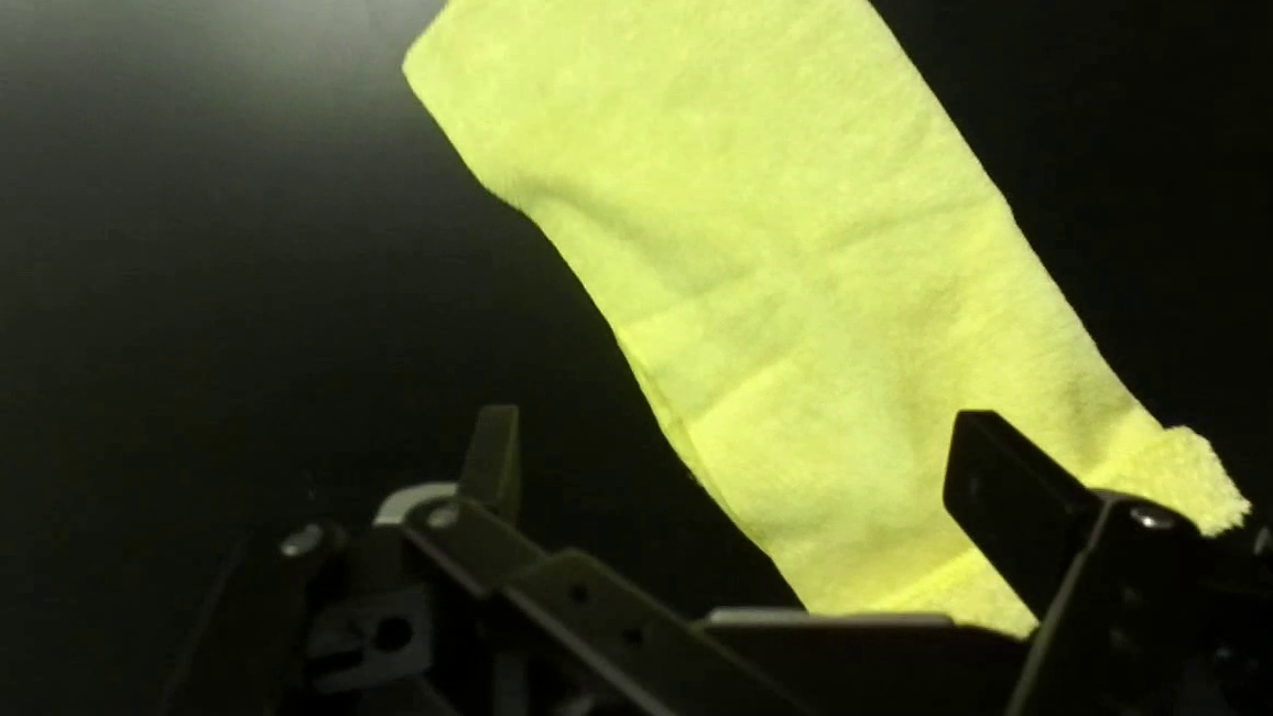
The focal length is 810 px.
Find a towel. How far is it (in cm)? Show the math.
Position in the image: (665, 80)
Opposite edges: (650, 403), (974, 156)
Apparent span = sqrt((974 - 650)^2 + (403 - 156)^2) = 407 px
True span: about 15.8 cm
Distance from the camera = focal length * true span / apparent span = 810 * 15.8 / 407 = 31.4 cm
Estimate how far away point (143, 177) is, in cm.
40.4
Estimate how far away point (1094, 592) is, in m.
0.092
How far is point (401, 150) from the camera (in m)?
0.365
